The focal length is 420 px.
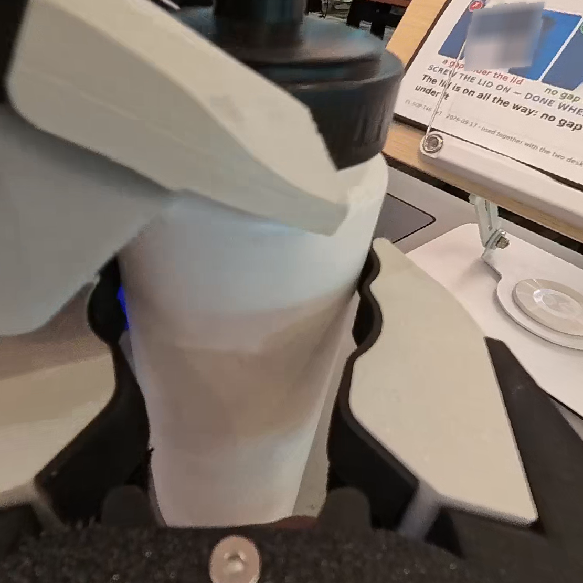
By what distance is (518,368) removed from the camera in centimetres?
8.8

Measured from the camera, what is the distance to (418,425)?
0.074 meters

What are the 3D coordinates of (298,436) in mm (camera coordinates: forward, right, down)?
(140, 1, 46)

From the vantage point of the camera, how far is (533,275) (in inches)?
15.70

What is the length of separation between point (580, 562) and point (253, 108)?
7.2 centimetres

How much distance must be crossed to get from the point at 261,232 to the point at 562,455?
0.061 metres

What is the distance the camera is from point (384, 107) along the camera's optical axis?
0.275 ft

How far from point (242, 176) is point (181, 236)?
3.2 centimetres

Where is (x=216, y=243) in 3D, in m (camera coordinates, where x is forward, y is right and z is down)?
(0.085, -0.016, -0.010)

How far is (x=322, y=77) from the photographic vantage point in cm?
7.3

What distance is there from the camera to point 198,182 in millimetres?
55

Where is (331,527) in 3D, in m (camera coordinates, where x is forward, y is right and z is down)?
(0.059, 0.005, 0.031)

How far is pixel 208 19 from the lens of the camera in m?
0.080

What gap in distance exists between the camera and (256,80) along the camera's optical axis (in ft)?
0.190

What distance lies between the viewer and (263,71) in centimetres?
6.9
